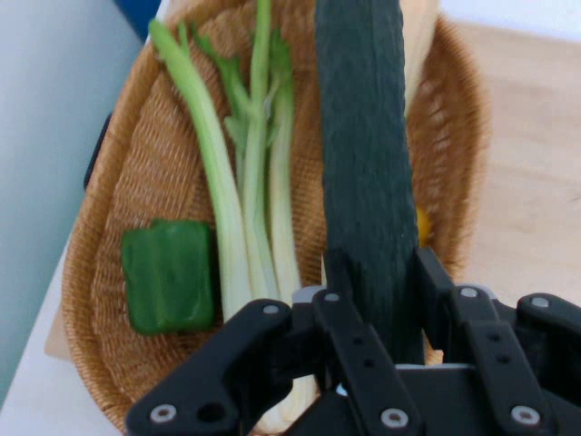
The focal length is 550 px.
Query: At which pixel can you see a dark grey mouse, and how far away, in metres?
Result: There isn't a dark grey mouse in this view.
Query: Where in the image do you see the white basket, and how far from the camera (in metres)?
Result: The camera can't see the white basket from here.
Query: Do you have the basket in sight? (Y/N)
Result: Y
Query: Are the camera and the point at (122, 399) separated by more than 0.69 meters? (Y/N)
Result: N
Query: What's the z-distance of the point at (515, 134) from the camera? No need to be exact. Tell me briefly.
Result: That's 0.44 meters.
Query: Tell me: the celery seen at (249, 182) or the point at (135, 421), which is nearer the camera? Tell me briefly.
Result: I'd say the point at (135, 421).
